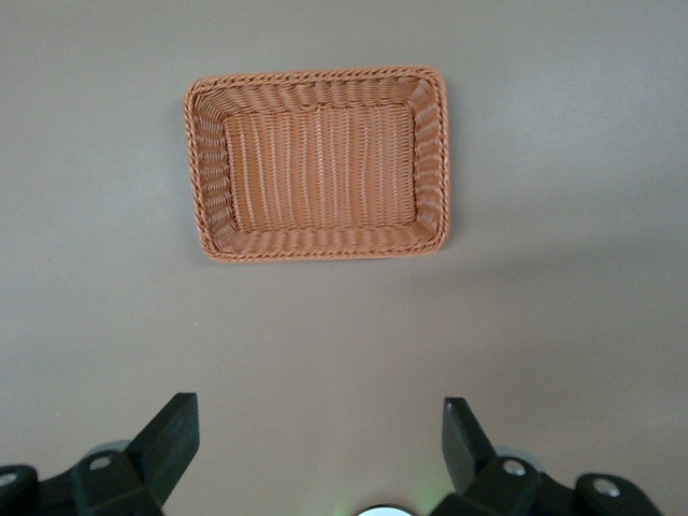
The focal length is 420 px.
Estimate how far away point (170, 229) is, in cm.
63.4
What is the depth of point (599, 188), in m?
0.61
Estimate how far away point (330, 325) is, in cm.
65.6
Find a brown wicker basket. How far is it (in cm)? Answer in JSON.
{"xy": [318, 165], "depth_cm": 61.0}
